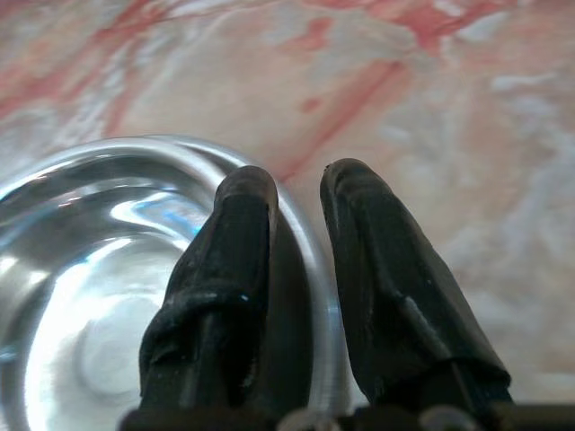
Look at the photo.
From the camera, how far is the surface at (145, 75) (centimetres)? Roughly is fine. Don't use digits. Twenty-five centimetres
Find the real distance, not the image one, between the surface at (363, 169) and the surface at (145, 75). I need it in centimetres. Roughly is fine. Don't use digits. Twenty-two centimetres
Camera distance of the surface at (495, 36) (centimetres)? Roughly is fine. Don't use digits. Nineteen centimetres
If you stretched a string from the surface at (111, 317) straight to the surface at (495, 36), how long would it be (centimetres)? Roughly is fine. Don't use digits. Twenty-three centimetres
